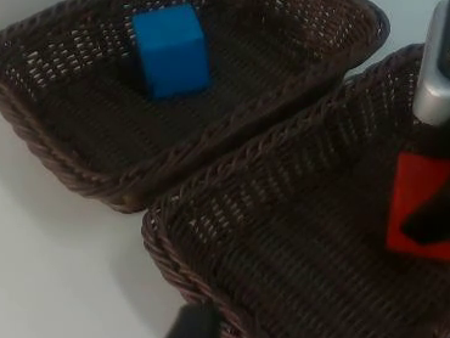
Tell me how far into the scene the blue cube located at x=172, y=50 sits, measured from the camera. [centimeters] 57
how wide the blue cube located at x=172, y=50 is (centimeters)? 5
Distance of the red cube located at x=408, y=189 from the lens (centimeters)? 49
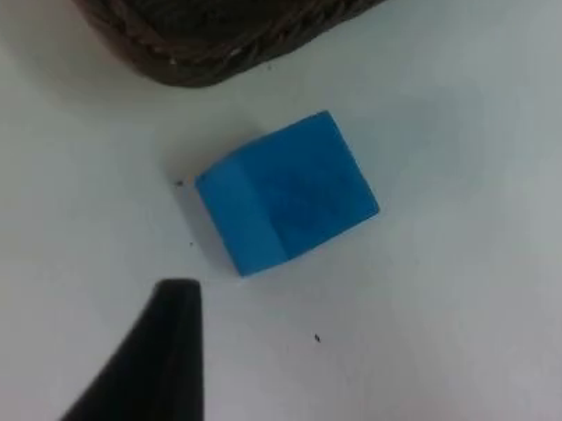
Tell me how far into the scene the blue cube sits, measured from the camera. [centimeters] 34
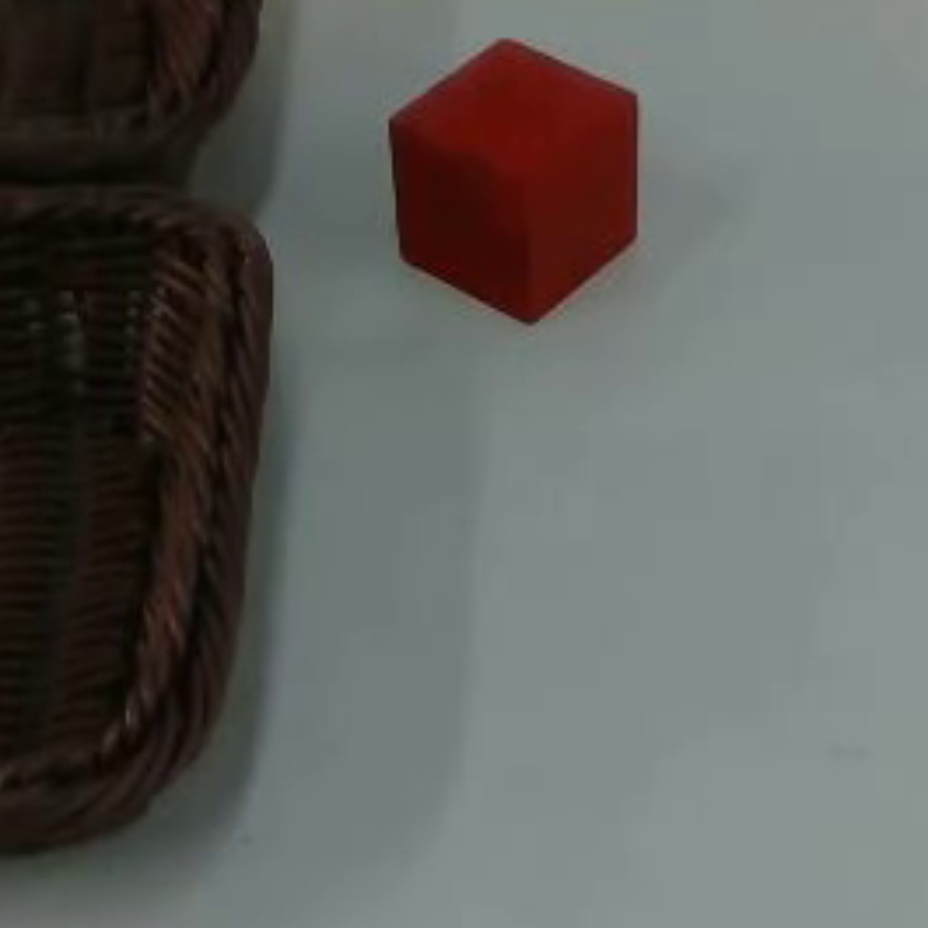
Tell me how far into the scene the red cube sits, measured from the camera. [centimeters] 56
